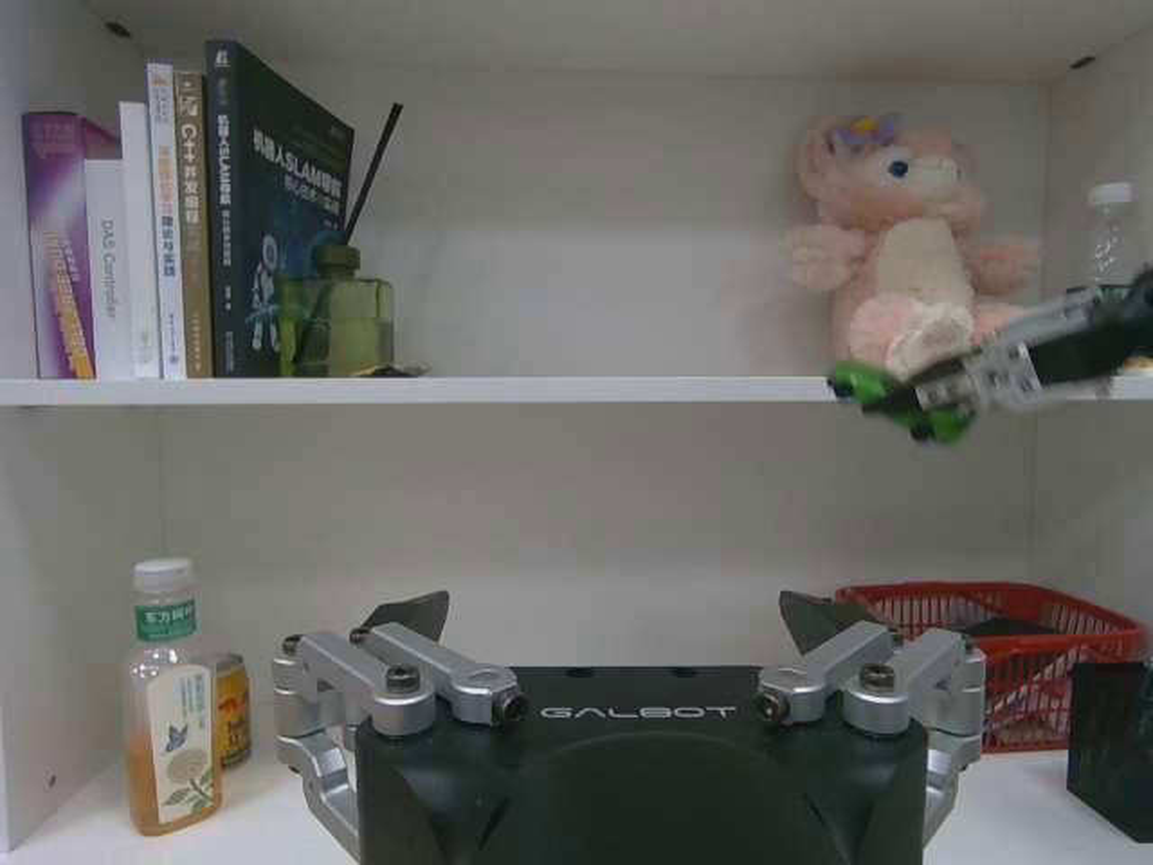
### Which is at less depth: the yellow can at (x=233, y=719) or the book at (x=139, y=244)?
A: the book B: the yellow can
A

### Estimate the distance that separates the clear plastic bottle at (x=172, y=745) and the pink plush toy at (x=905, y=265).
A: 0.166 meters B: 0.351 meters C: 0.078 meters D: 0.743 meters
D

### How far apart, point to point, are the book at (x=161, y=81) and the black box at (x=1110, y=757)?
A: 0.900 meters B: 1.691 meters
A

